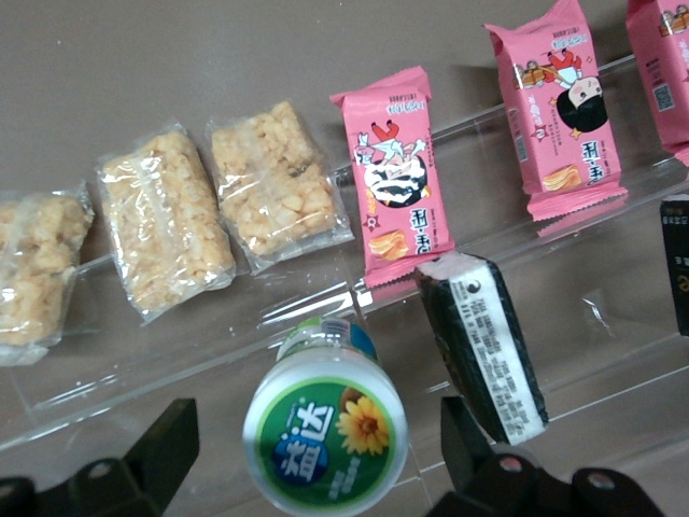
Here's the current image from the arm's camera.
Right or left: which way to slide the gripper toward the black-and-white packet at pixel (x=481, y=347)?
Right.
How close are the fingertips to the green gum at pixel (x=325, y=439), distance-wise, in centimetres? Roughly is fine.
Approx. 2cm.
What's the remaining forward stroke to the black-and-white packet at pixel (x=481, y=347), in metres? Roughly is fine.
Approx. 0.01m.
